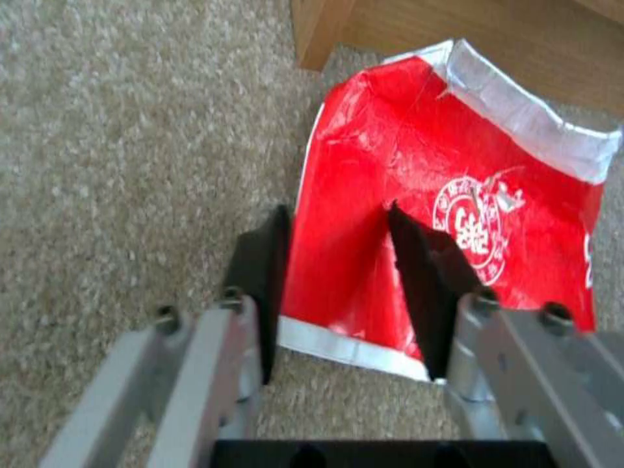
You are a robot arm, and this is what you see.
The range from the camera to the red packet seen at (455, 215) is 6 inches.
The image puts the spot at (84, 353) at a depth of 4 inches.
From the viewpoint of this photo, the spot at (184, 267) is 5 inches away.
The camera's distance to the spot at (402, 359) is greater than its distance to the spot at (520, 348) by 3 inches.
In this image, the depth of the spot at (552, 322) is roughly 3 inches.
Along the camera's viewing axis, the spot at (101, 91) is 5 inches out.
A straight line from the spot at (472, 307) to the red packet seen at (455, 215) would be 3 inches long.
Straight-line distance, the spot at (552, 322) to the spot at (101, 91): 6 inches.
